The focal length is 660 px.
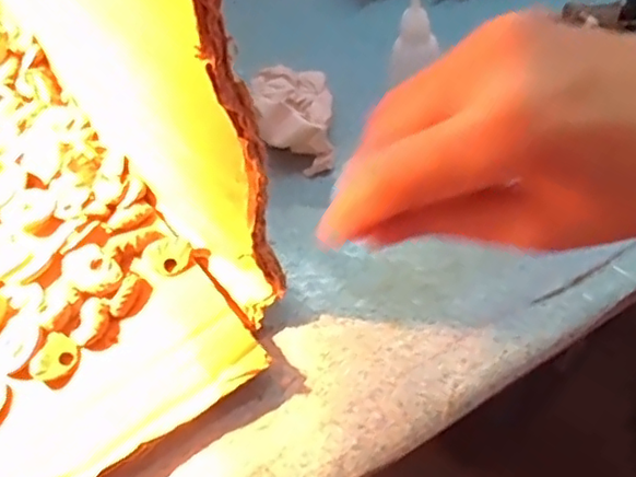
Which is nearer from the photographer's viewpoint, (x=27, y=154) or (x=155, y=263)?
(x=155, y=263)

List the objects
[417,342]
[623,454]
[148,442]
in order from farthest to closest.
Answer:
[623,454], [417,342], [148,442]

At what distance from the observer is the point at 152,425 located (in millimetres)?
278

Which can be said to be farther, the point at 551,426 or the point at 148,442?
the point at 551,426

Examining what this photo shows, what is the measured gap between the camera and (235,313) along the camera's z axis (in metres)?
0.311

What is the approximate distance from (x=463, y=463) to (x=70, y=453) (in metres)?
0.597

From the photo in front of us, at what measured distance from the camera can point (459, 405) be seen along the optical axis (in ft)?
0.925

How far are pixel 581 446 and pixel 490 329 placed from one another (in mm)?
500

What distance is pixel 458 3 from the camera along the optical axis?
481mm

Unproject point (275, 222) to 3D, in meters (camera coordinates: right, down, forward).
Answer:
(-0.023, -0.008, 0.358)

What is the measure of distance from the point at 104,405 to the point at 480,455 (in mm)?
581

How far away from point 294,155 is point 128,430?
0.588ft

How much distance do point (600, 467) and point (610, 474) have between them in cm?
1.1

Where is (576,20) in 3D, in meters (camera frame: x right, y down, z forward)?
(0.160, -0.135, 0.414)

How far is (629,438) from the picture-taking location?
2.250 ft

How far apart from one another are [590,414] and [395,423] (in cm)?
50.9

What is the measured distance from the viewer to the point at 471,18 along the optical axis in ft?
1.587

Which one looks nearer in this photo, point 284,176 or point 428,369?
point 428,369

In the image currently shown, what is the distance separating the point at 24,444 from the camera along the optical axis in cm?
28.3

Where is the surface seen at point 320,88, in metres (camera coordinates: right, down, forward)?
(0.002, -0.089, 0.396)

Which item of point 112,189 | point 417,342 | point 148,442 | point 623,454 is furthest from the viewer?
point 623,454

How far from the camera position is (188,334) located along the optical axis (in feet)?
1.009

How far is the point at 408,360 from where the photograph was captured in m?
0.296
